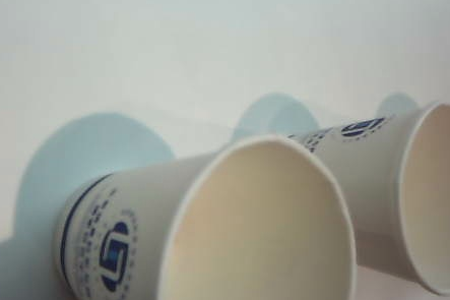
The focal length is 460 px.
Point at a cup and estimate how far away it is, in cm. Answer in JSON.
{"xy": [412, 173], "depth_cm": 21.6}
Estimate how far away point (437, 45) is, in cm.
35.2
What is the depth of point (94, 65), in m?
0.183
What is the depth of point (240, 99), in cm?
23.0
